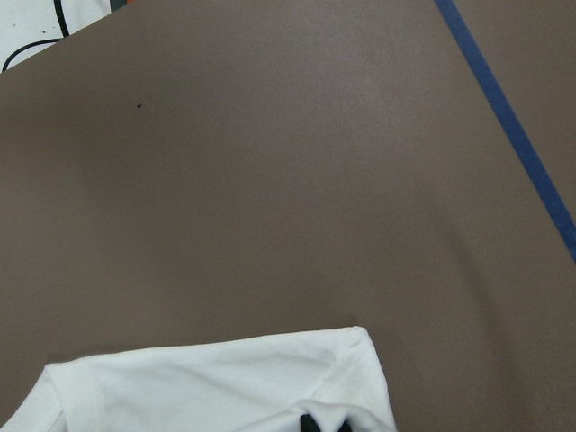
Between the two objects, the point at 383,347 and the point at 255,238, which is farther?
the point at 255,238

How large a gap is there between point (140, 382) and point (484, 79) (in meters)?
0.286

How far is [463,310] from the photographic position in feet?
0.783

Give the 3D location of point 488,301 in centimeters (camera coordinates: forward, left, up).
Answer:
(23.7, -11.3, -5.0)

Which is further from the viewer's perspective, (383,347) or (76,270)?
(76,270)

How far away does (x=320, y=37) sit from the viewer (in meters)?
0.277

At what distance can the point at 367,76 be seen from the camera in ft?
0.879

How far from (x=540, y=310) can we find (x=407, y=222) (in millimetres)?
87

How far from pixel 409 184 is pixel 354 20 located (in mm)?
116

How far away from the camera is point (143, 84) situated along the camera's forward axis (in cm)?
29.6

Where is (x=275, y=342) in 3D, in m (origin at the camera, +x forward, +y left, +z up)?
(0.252, 0.008, -0.077)

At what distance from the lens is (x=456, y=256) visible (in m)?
0.243

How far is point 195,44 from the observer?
0.962 feet

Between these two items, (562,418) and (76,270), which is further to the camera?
(76,270)

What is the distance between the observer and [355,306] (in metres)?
0.250

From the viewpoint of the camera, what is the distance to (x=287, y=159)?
0.269 meters

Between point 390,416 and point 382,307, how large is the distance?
0.198 feet

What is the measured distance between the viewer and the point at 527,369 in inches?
9.00

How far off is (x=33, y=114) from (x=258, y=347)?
9.36 inches

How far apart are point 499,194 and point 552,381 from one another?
0.347 feet

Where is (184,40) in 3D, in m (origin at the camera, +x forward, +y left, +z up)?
(0.295, 0.074, 0.123)
